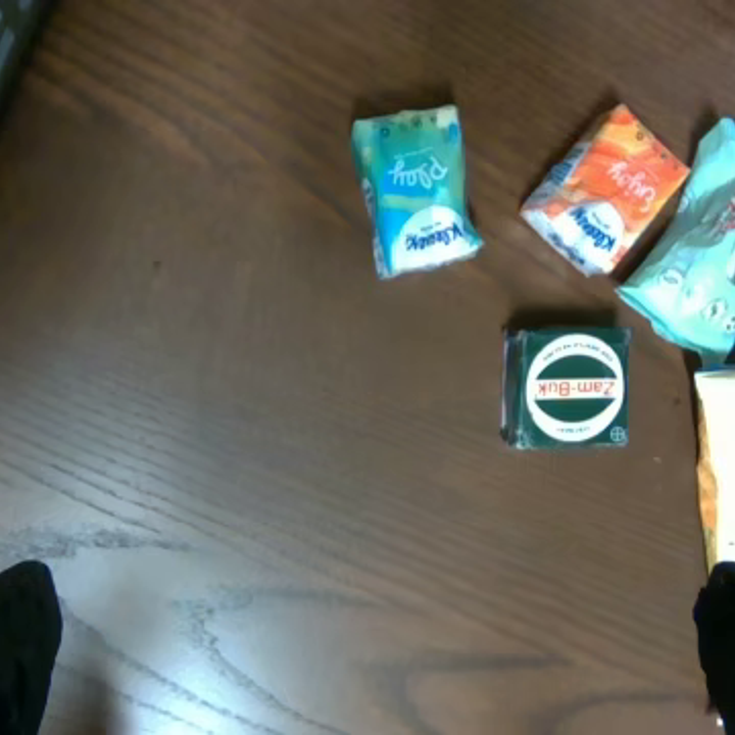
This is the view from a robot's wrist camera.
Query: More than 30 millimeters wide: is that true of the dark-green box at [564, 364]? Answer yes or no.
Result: yes
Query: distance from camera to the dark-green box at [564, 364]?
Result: 340 millimeters from the camera.
